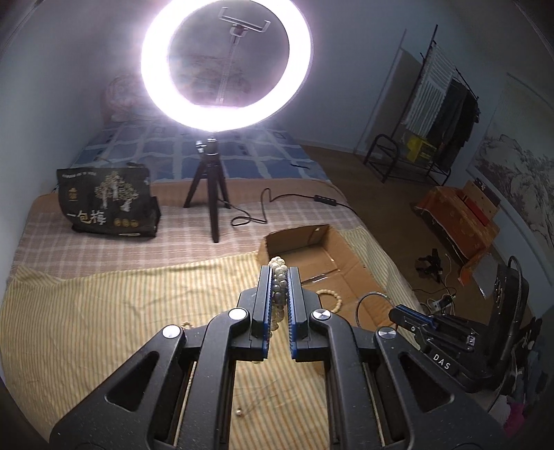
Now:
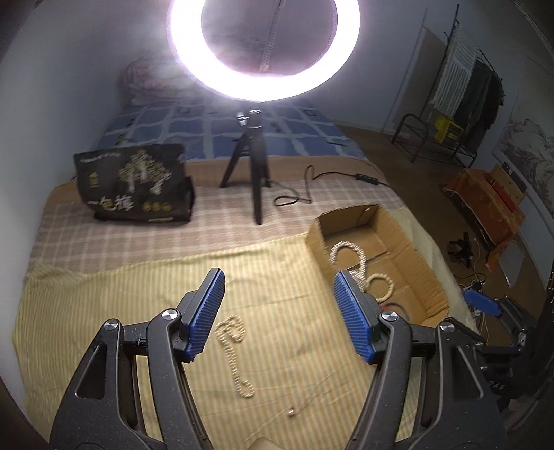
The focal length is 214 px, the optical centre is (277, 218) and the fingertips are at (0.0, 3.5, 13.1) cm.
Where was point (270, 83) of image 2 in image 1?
[224, 115]
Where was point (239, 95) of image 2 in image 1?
[197, 126]
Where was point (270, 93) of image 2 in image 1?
[224, 124]
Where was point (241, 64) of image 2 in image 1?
[201, 96]
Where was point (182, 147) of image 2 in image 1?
[148, 171]
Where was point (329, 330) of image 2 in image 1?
[275, 339]
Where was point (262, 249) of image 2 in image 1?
[216, 264]
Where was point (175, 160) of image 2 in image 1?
[142, 182]
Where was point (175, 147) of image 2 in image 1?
[142, 170]
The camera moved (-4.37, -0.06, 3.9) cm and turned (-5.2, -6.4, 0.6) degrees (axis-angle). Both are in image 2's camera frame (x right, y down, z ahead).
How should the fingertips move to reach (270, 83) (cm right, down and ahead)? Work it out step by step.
Same point in image 1: (224, 115)
Lens distortion: too large to triangulate
Depth by eye: about 26.5 cm
Right of the camera: about -1.1 cm
Down from the camera: about -19.4 cm
Offset = (right, down, depth) - fingertips = (-1.1, -19.4, 26.5) - (0.0, 3.5, 13.1) = (-1.1, -22.9, 13.4) cm
Would closing now pinch that exact spot? no
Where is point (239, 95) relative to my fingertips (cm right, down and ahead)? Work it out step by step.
Same point in image 1: (197, 126)
Lens distortion: too large to triangulate
Depth by eye: about 26.5 cm
Right of the camera: about -5.5 cm
Down from the camera: about -17.4 cm
Offset = (right, down, depth) - fingertips = (-5.5, -17.4, 26.5) - (0.0, 3.5, 13.1) = (-5.5, -20.9, 13.4) cm
Would closing now pinch that exact spot? no
